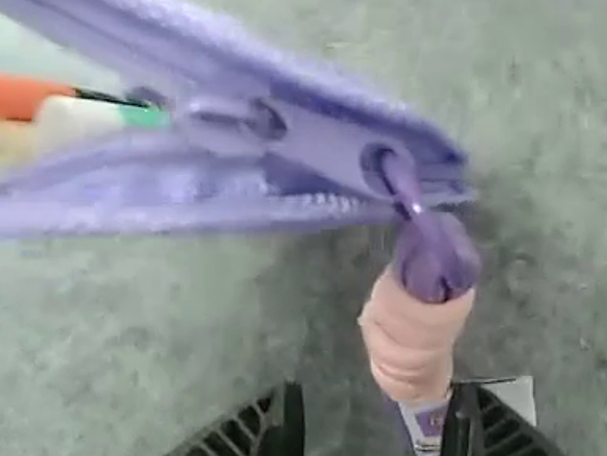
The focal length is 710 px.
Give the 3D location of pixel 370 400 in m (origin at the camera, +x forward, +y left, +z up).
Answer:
(0.230, -0.022, -0.057)

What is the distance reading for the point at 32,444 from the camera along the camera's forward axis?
0.25m

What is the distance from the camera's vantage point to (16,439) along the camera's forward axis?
254mm

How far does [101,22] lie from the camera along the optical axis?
0.312ft

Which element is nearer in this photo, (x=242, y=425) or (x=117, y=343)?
(x=242, y=425)

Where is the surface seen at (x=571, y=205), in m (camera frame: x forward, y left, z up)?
(0.256, -0.099, 0.009)

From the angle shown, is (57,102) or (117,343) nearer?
(57,102)

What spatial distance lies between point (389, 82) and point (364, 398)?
0.15 metres

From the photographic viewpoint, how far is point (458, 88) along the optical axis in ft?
0.99

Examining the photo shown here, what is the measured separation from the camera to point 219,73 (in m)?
0.10

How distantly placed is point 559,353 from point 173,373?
133 millimetres

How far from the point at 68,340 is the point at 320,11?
0.19 metres

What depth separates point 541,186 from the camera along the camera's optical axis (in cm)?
26.4

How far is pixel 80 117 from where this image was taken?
0.532 ft

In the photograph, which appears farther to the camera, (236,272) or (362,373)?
(236,272)

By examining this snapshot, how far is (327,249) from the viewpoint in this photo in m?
0.27

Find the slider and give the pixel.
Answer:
[386,173]
